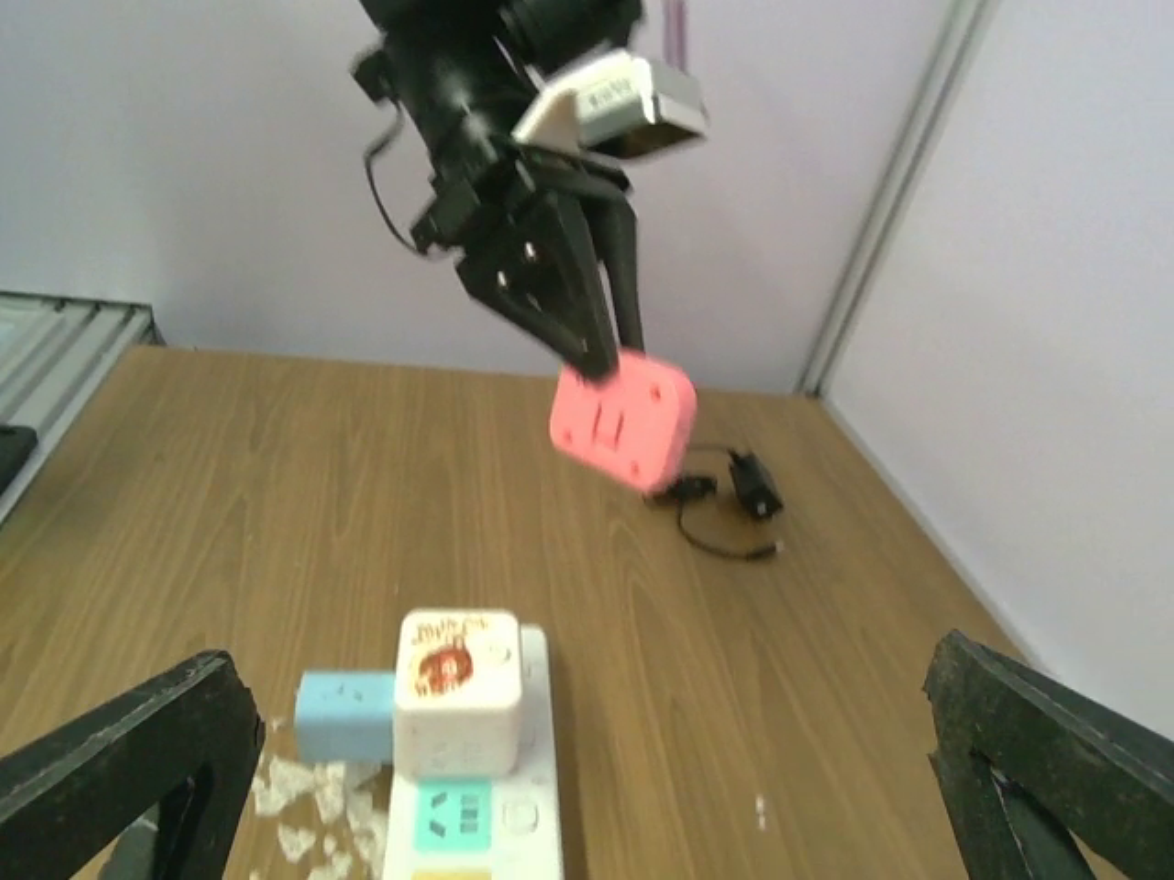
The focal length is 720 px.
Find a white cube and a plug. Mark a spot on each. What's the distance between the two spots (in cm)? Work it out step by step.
White cube: pixel (459, 660), depth ≈ 32.3 cm
Plug: pixel (756, 490), depth ≈ 59.0 cm
Gap across the image ≈ 20.4 cm
Depth gap = 59.0 − 32.3 = 26.7 cm
Straight-line distance = √(gap across the image² + depth gap²) = √(20.4² + 26.7²) = 33.6 cm
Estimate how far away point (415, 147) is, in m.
0.648
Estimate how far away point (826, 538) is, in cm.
60.8
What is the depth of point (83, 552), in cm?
44.3
